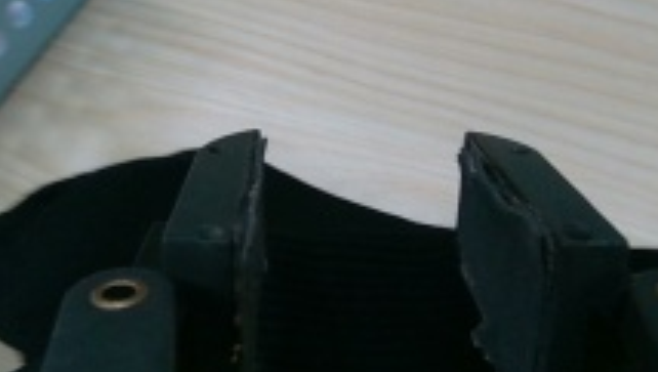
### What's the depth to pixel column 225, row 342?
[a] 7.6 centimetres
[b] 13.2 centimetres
a

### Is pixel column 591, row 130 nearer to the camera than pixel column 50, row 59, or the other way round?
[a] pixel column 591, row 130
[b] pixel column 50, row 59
a

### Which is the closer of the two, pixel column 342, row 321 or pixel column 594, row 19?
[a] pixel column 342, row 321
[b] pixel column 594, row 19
a

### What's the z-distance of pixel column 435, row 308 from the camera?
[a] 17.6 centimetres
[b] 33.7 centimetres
a

